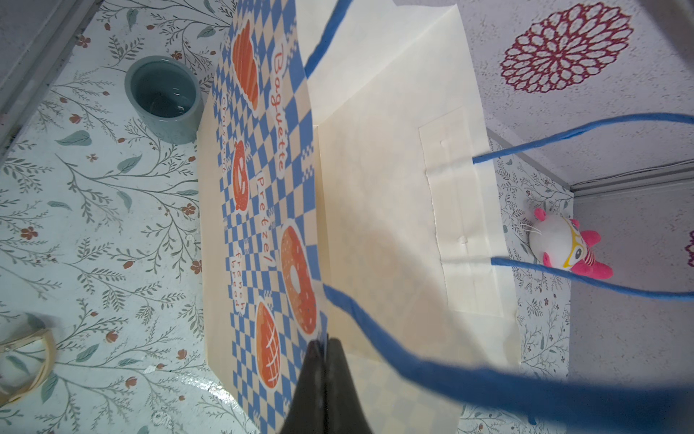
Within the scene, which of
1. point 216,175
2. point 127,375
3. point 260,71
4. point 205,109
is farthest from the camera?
point 127,375

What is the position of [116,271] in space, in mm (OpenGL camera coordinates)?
(-266, -68, -307)

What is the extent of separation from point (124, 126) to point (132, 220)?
4.76 inches

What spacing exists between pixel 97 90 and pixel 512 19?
25.73 inches

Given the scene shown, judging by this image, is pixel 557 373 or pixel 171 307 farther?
pixel 557 373

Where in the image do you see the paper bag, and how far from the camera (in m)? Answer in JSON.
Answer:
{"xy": [375, 188], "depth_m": 0.256}

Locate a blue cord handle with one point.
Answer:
[435,375]

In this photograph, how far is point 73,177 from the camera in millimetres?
303

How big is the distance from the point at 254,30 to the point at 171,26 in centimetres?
35.4

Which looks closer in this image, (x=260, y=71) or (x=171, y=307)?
(x=260, y=71)

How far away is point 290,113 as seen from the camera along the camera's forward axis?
4.06 inches

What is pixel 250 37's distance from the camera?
136 mm

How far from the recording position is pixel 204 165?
296 millimetres

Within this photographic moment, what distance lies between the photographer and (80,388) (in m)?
0.28

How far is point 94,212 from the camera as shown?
0.31 m

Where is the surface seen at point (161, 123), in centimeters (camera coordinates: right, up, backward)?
(-19.6, 10.2, -28.9)

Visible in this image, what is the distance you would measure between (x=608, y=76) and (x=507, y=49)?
18.9 cm

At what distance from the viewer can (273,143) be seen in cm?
12.0

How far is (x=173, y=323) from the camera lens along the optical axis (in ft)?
1.05
